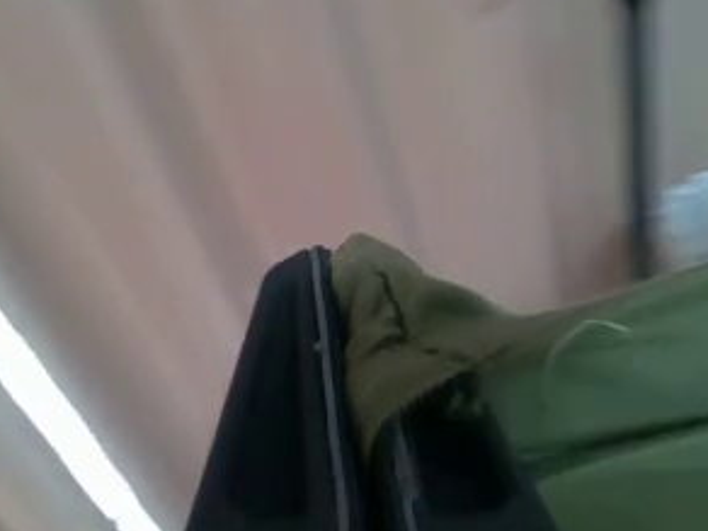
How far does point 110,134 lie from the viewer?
689 millimetres

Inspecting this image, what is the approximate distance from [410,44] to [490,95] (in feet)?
0.408

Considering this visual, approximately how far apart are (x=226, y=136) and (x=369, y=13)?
7.23 inches

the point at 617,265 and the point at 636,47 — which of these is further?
the point at 617,265

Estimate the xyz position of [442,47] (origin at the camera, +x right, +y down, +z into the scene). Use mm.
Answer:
(88, -225, 846)

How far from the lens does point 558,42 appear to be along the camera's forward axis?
912mm

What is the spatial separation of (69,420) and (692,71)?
0.856 meters

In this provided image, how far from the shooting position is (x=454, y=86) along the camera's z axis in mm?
877

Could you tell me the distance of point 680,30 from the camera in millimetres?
1000

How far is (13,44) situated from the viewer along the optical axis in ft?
2.046

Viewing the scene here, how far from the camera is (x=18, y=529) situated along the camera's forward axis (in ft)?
2.898

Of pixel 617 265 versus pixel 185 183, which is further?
pixel 617 265

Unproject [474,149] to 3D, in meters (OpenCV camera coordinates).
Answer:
(0.132, -0.132, 0.930)

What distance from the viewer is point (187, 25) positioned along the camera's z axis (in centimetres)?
70.0

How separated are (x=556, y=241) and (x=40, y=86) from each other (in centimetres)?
67.7

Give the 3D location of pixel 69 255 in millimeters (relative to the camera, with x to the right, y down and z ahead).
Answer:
(-273, -10, 736)

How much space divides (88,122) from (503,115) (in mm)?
468

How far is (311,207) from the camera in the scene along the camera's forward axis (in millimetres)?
850

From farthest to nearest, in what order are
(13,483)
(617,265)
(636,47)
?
(617,265) > (13,483) > (636,47)

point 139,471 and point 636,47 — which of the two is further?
point 139,471

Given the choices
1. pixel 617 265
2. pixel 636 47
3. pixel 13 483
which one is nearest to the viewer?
pixel 636 47

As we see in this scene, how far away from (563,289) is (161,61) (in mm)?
658

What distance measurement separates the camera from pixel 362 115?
83.2cm
